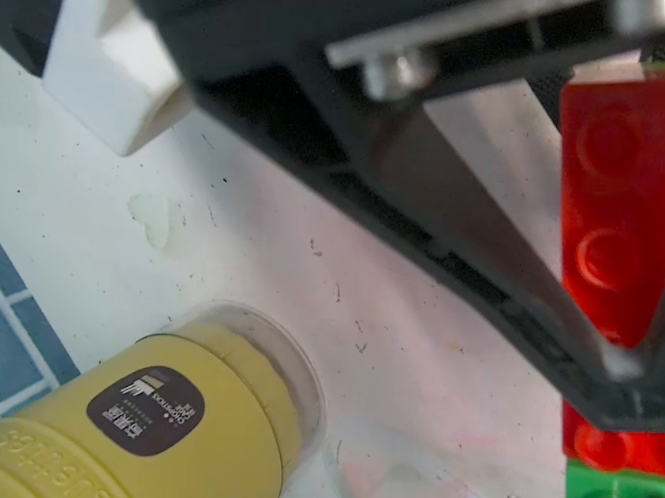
[request] What's the z-distance of the surface at (115, 27) from the camera?
Options: 9.7 cm | 21.3 cm
[reply] 9.7 cm
[request] Who is nearer to the camera, the yellow cup at pixel (80, 484) or the surface at (33, 127)?
Options: the yellow cup at pixel (80, 484) | the surface at (33, 127)
[reply] the yellow cup at pixel (80, 484)
[request] The surface at (353, 212) or the surface at (99, 3): which one is nearer the camera?
Options: the surface at (353, 212) | the surface at (99, 3)
[reply] the surface at (353, 212)
[request] What is the depth value of the surface at (203, 207)?
Options: 32.6 cm | 71.5 cm
[reply] 32.6 cm
